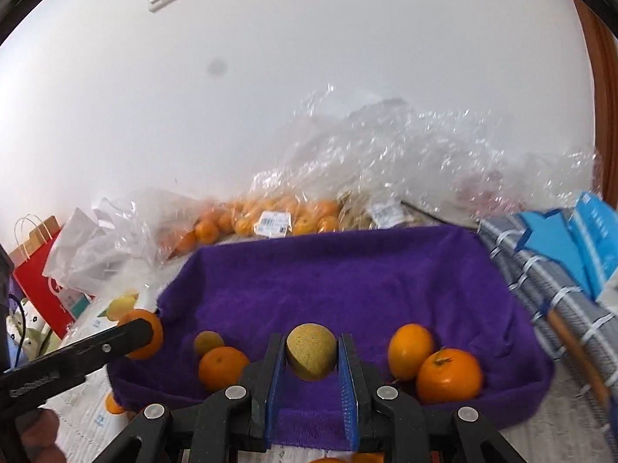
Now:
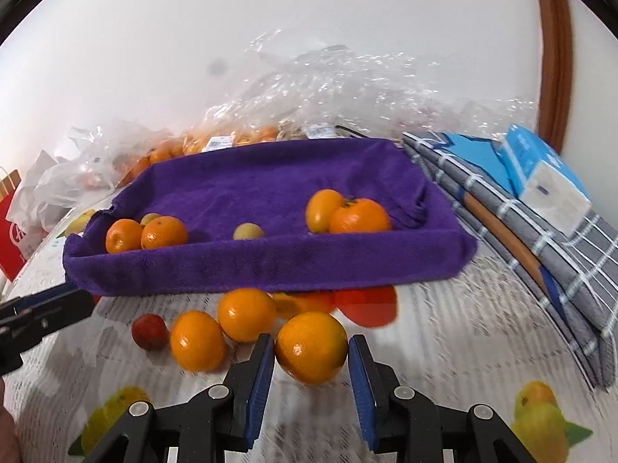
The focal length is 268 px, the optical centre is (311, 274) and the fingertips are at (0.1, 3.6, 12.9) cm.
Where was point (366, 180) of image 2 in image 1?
[444, 286]
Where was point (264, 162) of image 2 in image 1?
[326, 253]
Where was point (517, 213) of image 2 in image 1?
[599, 342]
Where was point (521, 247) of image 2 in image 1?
[596, 376]
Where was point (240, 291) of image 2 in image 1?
out of view
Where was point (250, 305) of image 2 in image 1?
out of view
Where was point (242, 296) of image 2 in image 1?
out of view
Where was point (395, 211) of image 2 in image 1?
[478, 337]
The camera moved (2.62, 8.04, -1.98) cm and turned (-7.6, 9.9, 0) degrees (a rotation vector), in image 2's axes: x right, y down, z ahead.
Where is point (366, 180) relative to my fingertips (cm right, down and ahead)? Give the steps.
Match in image 1: (444, 286)
Lens distortion: too large to triangulate
Estimated depth ≈ 26.6 cm
Right of the camera ≈ 5.7 cm
Down from the camera ≈ -9.9 cm
From the fingertips = (right, down, depth) - fingertips = (5.7, -9.9, 26.6) - (0.1, 3.6, 12.9) = (5.6, -13.5, 13.7) cm
Between the fingers? no
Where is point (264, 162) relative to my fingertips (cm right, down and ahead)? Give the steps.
Match in image 1: (326, 253)
Lens distortion: too large to triangulate
Estimated depth ≈ 31.5 cm
Right of the camera ≈ -6.1 cm
Down from the camera ≈ -14.2 cm
From the fingertips = (right, down, depth) - fingertips = (-6.1, -14.2, 31.5) - (0.1, 3.6, 12.9) = (-6.2, -17.8, 18.6) cm
Between the fingers? no
